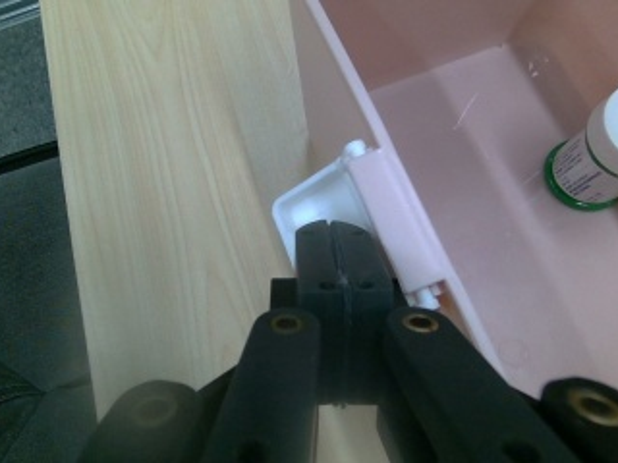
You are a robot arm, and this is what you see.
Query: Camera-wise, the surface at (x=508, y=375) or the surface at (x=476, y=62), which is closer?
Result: the surface at (x=508, y=375)
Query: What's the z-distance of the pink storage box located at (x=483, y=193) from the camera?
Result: 22.3 centimetres
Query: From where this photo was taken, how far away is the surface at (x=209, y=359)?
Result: 20.9 centimetres
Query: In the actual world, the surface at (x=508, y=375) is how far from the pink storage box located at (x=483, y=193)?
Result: 9.0 centimetres
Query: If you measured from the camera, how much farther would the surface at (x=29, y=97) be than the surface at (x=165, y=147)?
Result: 80.9 centimetres
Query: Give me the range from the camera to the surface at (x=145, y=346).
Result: 21.2 centimetres
